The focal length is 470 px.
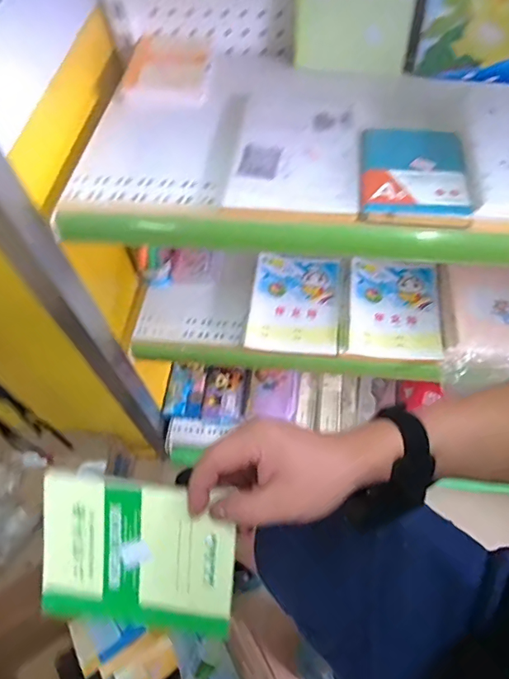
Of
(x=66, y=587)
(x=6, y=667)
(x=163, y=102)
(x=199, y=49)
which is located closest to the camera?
(x=66, y=587)

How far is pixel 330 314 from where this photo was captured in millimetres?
733

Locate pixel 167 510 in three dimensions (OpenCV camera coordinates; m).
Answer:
(-0.060, 0.118, 0.331)

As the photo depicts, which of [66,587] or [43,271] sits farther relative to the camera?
[43,271]

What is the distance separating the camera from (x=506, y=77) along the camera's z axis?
0.595m

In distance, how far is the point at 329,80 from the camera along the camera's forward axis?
615mm

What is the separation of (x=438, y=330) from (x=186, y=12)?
1.893 ft

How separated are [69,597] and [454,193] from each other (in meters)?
0.489

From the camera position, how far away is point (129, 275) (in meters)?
0.821

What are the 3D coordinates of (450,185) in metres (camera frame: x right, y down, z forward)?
(0.205, -0.160, 0.473)

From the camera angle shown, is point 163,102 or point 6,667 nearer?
point 163,102

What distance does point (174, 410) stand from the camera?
99.1 centimetres

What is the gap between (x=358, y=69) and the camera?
0.615m

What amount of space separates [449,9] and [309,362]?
49.3 centimetres

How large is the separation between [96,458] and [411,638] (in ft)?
2.897

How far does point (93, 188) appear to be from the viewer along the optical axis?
1.748 ft

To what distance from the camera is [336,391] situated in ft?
3.261

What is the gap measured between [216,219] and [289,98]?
23.2 centimetres

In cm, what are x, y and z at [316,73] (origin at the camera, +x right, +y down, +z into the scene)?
(8.5, -36.4, 63.1)

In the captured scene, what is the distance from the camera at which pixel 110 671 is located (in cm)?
85.4

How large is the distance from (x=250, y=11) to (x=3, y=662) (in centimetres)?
115.2

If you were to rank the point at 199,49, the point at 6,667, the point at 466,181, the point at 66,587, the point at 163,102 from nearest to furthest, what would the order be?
the point at 66,587
the point at 466,181
the point at 163,102
the point at 199,49
the point at 6,667

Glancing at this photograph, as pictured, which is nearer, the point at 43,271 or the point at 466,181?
the point at 466,181
